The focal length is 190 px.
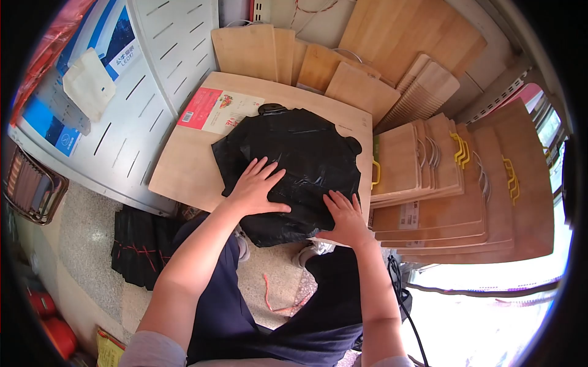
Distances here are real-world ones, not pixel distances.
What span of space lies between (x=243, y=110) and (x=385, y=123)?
60.0 centimetres

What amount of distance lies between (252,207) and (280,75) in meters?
0.571

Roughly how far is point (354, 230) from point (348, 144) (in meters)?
0.321

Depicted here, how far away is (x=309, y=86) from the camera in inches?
27.29

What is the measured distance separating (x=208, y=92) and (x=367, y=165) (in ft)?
1.991

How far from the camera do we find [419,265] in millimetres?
695

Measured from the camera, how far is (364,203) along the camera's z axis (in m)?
0.533

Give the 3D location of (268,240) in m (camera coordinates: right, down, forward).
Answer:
(-0.055, 0.148, 0.464)

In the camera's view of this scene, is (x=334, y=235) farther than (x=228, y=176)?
No

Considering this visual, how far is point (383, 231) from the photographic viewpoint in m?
0.694

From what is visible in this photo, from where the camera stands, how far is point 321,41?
21.87 inches

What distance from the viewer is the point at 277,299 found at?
2.468ft

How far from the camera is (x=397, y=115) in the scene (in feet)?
2.214

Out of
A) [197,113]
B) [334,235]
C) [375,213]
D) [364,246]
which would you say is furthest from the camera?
[375,213]

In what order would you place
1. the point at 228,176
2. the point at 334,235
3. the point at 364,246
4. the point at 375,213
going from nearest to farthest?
the point at 364,246 < the point at 334,235 < the point at 228,176 < the point at 375,213

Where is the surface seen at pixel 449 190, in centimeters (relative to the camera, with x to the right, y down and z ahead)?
(49.0, 2.4, 42.4)

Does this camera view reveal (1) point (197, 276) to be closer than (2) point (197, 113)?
Yes

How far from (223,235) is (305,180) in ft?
0.834

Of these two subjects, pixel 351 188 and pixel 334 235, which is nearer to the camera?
pixel 334 235

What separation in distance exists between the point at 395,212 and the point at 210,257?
683 mm

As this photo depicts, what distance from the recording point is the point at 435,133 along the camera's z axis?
1.670 feet

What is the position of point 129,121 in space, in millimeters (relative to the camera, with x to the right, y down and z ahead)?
(-430, -162, 344)

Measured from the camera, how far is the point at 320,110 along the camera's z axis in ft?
2.027
